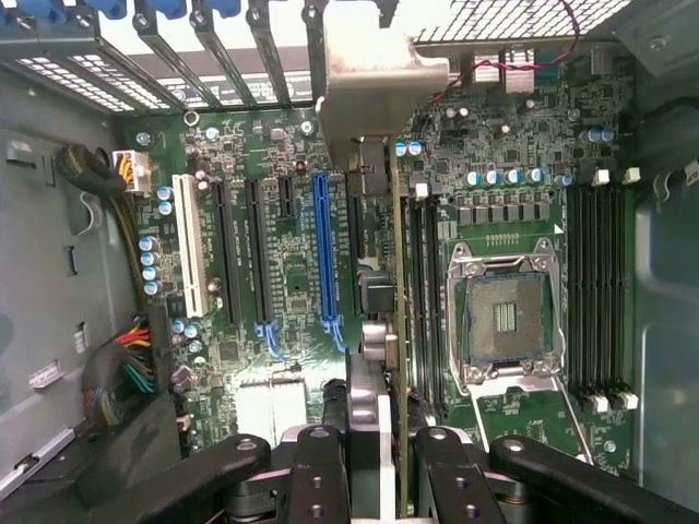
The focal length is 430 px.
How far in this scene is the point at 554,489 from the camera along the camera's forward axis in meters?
0.088

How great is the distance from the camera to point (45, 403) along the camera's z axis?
18.2cm

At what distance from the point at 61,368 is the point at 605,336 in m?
0.317

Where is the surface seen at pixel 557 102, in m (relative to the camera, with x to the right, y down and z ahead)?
(0.133, -0.105, 0.272)

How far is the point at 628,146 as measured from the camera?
0.907 ft

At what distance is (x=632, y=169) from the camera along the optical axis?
0.857ft

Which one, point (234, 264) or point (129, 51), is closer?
point (129, 51)

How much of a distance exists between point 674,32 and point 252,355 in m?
0.281

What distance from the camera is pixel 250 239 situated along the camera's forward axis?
10.56 inches

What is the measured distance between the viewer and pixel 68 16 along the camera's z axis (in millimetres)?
150

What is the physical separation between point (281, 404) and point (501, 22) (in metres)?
0.250

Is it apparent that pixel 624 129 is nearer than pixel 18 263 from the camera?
No

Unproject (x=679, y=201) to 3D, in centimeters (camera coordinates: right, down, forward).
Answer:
(19.5, -3.9, 25.0)

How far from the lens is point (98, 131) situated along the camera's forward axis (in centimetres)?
24.0

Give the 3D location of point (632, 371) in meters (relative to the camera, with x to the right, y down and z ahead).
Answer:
(0.195, 0.072, 0.292)

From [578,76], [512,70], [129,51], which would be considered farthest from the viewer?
[578,76]

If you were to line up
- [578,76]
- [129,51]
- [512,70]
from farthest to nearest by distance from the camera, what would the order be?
1. [578,76]
2. [512,70]
3. [129,51]

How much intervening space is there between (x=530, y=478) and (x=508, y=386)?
7.91 inches

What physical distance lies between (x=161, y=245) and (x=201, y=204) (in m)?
0.036

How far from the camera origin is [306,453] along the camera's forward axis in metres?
0.094

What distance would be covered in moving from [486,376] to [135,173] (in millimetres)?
249

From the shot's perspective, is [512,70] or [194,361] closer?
[512,70]

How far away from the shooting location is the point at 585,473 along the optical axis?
0.288 feet
